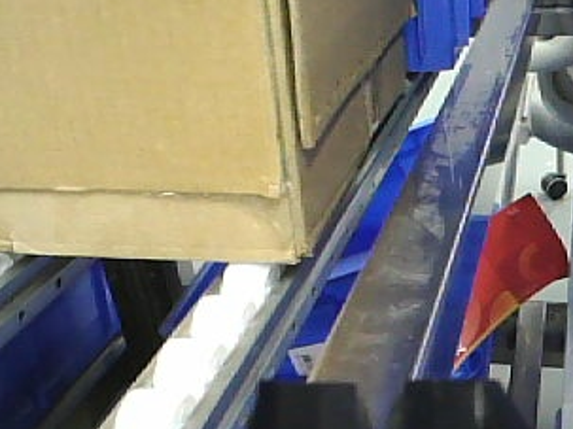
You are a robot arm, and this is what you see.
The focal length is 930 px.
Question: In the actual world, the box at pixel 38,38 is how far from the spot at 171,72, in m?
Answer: Estimated: 0.059 m.

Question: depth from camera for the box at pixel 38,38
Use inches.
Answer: Roughly 16.0 in from the viewpoint.

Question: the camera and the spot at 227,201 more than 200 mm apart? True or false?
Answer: True.

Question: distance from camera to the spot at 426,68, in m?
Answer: Its depth is about 0.705 m.

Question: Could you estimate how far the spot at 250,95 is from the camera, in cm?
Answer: It's roughly 39.2 cm from the lens.

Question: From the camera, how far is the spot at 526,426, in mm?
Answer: Looks like 102 mm.

